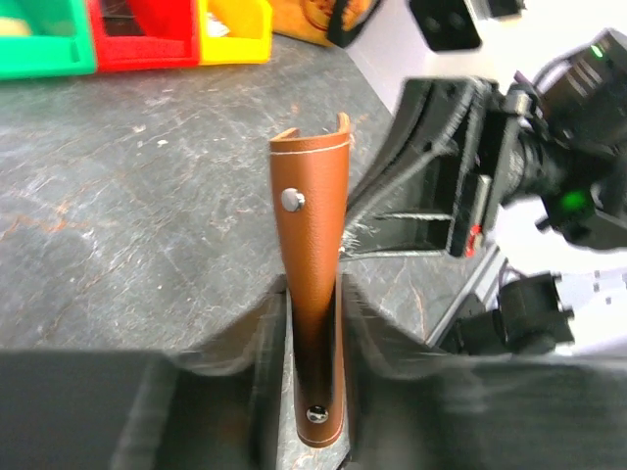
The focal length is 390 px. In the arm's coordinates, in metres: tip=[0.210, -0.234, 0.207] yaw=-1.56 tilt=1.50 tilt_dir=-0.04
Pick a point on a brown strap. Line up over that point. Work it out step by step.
Brown strap: pixel (308, 165)
Spot straight below the gripper: (158, 391)
Offset right in the image: about -0.037 m (measured parallel to the ground, though from here the point appears right of the landing spot)
Offset up in the image: about 0.004 m
Image right, in the arm's axes = (cos(yaw), sin(yaw)) = (cos(-1.56), sin(-1.56)) = (0.011, -1.000)
Image up, in the arm's axes = (-sin(yaw), cos(yaw)) = (1.000, 0.011)
Move = offset right * image right + offset up * image up = -0.037 * (0.011, -1.000) + 0.004 * (1.000, 0.011) = (0.004, 0.037) m
Goal = tip + move = (0.210, -0.234) + (0.004, 0.037) = (0.214, -0.197) m
Length of the move = sqrt(0.004^2 + 0.037^2) = 0.037 m
Lined up already (within 0.02 m)? 0.037 >= 0.02, so no
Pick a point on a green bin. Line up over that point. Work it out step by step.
Green bin: pixel (60, 48)
Spot straight below the gripper: (158, 391)
Offset right in the image: about -0.153 m
Offset up in the image: about 0.240 m
Image right, in the arm's axes = (cos(yaw), sin(yaw)) = (cos(-1.56), sin(-1.56)) = (0.011, -1.000)
Image up, in the arm's axes = (-sin(yaw), cos(yaw)) = (1.000, 0.011)
Move = offset right * image right + offset up * image up = -0.153 * (0.011, -1.000) + 0.240 * (1.000, 0.011) = (0.238, 0.156) m
Goal = tip + move = (0.210, -0.234) + (0.238, 0.156) = (0.448, -0.078) m
Length of the move = sqrt(0.238^2 + 0.156^2) = 0.285 m
Lined up already (within 0.02 m)? 0.285 >= 0.02, so no
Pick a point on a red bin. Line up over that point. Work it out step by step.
Red bin: pixel (124, 48)
Spot straight below the gripper: (158, 391)
Offset right in the image: about -0.114 m
Offset up in the image: about 0.279 m
Image right, in the arm's axes = (cos(yaw), sin(yaw)) = (cos(-1.56), sin(-1.56)) = (0.011, -1.000)
Image up, in the arm's axes = (-sin(yaw), cos(yaw)) = (1.000, 0.011)
Move = offset right * image right + offset up * image up = -0.114 * (0.011, -1.000) + 0.279 * (1.000, 0.011) = (0.278, 0.117) m
Goal = tip + move = (0.210, -0.234) + (0.278, 0.117) = (0.488, -0.117) m
Length of the move = sqrt(0.278^2 + 0.117^2) = 0.302 m
Lined up already (within 0.02 m)? 0.302 >= 0.02, so no
